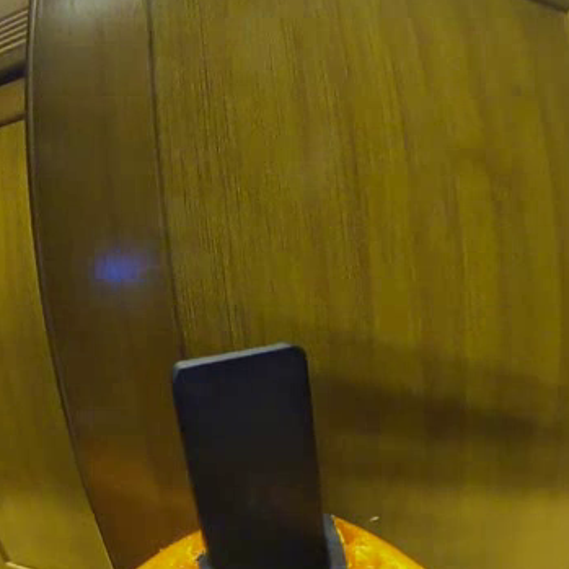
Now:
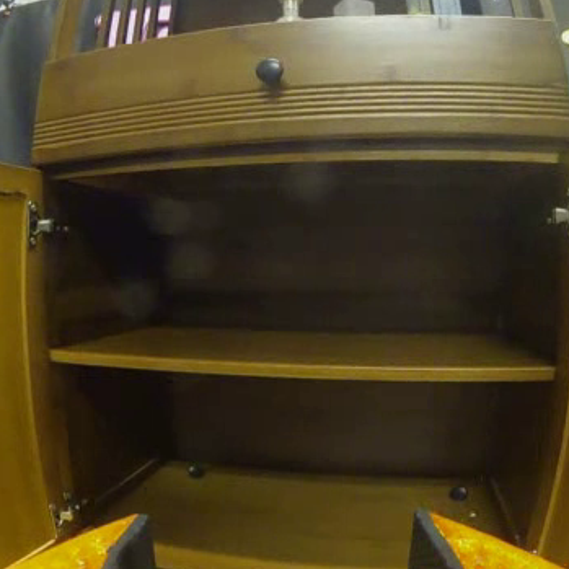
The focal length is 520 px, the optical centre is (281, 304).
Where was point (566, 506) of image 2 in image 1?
moved
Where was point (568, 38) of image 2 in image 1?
out of view
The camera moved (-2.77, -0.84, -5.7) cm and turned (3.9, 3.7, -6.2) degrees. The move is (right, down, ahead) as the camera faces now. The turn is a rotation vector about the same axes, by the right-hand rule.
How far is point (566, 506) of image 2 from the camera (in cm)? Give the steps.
In image 1: it moved, so can't triangulate
Depth ~ 13.5 cm
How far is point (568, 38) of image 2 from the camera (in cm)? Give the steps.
In image 1: out of view, so can't triangulate
Depth ~ 36.4 cm
